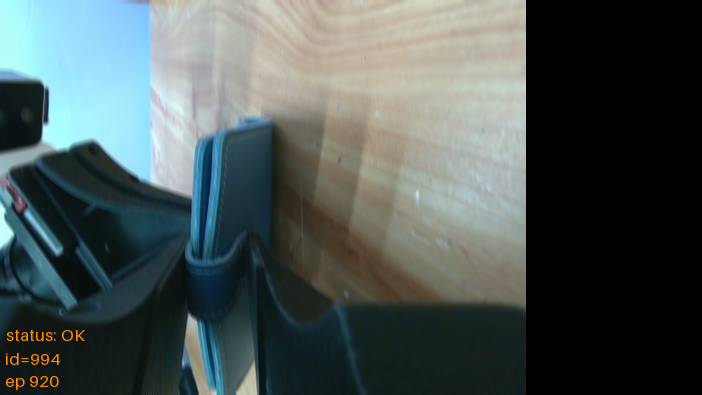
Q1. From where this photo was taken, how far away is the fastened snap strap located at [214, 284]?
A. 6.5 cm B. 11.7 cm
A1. B

